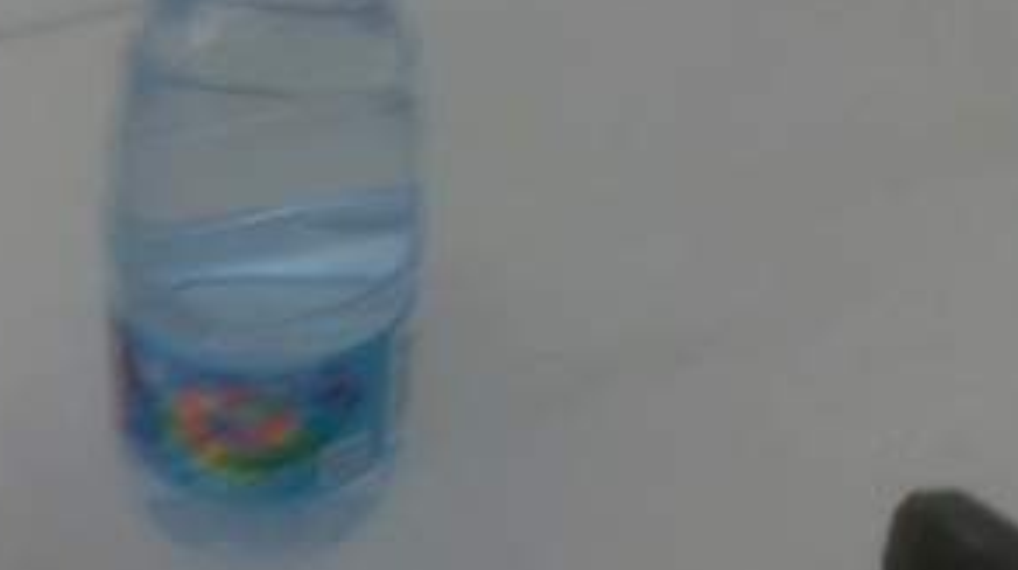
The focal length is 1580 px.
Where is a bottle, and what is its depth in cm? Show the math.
Position in the image: (264, 215)
Edges: (113, 160), (418, 160)
Span in pixels = 418 − 113 = 305 px
Physical span ≈ 5.9 cm
Depth = focal length × physical span / span in pixels = 1580 × 5.9 / 305 = 30.6 cm
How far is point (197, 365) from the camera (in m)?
0.307
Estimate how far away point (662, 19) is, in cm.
56.8
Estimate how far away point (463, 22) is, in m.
0.557
